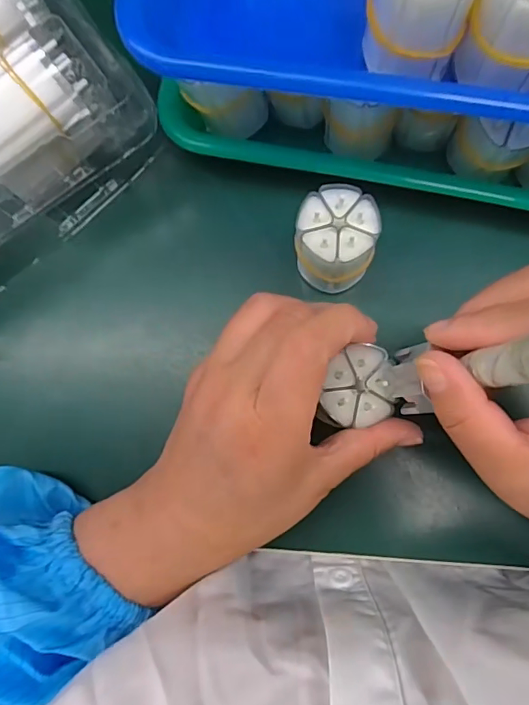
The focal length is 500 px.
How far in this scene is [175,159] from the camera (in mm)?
317

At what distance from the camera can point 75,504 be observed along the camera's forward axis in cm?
27.9

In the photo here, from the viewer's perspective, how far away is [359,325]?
19.9cm

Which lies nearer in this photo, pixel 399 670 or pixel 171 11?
pixel 399 670

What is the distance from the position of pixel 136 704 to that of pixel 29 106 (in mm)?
246

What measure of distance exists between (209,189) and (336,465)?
0.201 metres

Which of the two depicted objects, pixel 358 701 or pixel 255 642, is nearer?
pixel 358 701

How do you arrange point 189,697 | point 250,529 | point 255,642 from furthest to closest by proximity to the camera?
point 250,529, point 255,642, point 189,697

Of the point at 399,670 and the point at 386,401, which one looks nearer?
the point at 399,670

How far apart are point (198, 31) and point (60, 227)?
136mm

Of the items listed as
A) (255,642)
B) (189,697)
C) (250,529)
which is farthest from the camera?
(250,529)

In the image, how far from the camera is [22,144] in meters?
0.247

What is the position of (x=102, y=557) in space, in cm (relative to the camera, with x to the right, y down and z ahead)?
(-7.3, 9.4, 23.2)

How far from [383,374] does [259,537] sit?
0.304ft

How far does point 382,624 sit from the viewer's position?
207mm

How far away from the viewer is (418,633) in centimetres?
20.2

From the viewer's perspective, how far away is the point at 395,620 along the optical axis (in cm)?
21.3

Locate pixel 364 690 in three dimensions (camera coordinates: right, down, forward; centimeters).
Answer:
(3.6, 12.3, 17.2)

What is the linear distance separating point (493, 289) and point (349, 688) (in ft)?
0.525

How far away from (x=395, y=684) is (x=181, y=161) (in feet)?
0.972

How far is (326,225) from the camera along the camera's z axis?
0.237 m

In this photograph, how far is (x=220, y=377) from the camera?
21.3cm

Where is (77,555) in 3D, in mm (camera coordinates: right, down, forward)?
(-86, 95, 237)
